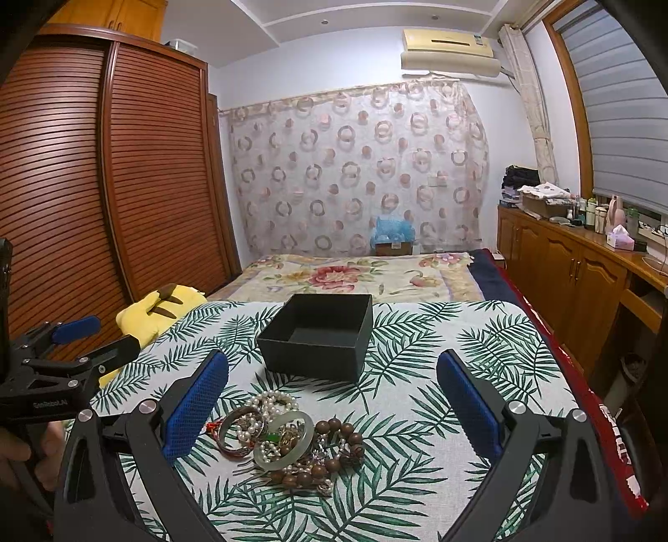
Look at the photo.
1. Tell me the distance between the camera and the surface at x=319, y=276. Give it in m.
The surface at x=319, y=276 is at a depth of 1.4 m.
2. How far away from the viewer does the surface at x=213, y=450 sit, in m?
From where the picture was taken, the surface at x=213, y=450 is about 0.2 m away.
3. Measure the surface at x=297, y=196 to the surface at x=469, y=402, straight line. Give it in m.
The segment joining the surface at x=297, y=196 and the surface at x=469, y=402 has a length of 2.3 m.
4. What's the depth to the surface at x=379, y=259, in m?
In this image, the depth of the surface at x=379, y=259 is roughly 1.5 m.
